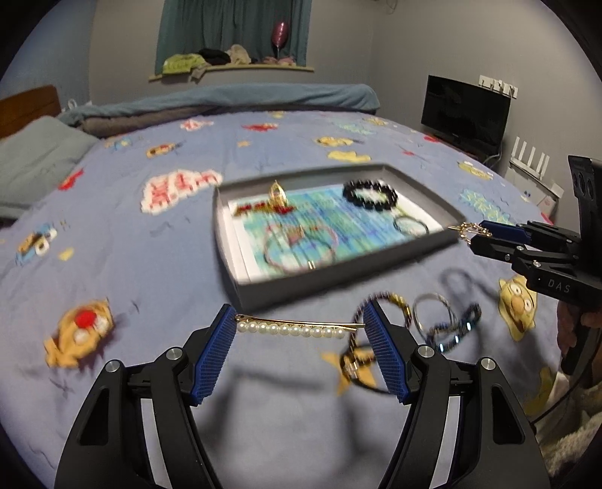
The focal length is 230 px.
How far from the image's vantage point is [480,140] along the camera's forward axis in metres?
1.054

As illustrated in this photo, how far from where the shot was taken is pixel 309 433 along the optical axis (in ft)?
0.373

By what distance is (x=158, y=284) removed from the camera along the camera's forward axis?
0.198m

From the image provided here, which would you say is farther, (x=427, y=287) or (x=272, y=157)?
(x=272, y=157)

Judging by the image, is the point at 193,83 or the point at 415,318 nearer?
the point at 415,318

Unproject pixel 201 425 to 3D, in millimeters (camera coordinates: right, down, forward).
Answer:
(-65, 115, 107)

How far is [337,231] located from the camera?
10.81 inches

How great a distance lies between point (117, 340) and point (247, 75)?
2370mm

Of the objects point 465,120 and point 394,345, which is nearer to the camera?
point 394,345

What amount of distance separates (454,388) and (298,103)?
1265mm

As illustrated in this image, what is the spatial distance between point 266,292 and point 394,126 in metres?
1.054

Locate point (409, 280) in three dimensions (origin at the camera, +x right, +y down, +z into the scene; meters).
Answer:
(0.110, 0.032, 0.214)

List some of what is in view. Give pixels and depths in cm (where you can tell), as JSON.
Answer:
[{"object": "shelf", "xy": [263, 66], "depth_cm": 170.1}, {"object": "black monitor", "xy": [465, 113], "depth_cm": 108.2}, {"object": "white router", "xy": [525, 167]}]

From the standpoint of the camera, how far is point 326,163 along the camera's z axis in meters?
0.448

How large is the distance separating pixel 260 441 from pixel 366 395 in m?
0.079

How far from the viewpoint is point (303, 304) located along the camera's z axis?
192 mm

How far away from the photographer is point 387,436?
0.112m

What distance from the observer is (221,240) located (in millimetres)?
233
